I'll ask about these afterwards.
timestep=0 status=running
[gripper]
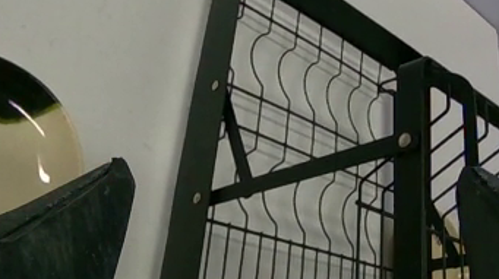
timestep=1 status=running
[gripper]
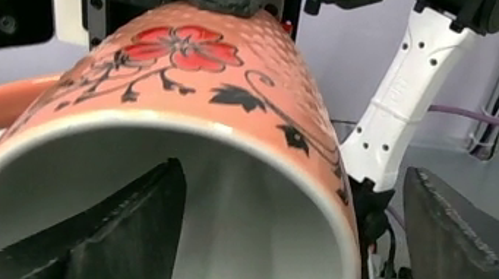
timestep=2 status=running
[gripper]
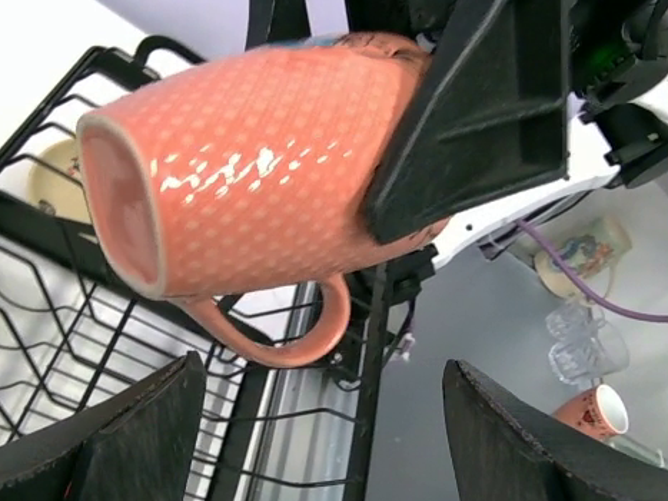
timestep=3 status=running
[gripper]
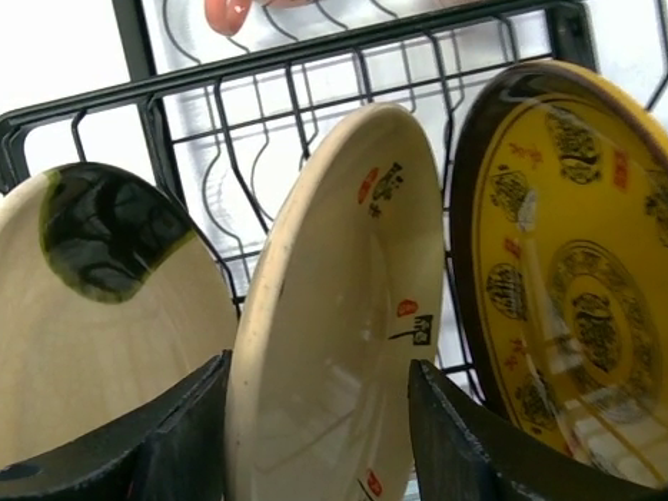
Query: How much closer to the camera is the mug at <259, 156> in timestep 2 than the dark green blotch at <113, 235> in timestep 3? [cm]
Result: 3.0 centimeters
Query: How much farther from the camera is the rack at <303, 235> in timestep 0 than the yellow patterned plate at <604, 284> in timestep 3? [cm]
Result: 40.5 centimeters
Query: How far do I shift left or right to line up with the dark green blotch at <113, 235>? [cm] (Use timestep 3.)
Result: Left by 6.5 centimeters
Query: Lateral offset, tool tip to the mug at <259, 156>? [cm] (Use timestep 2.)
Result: Left by 1.6 centimeters
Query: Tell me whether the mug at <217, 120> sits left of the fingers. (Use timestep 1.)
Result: Yes
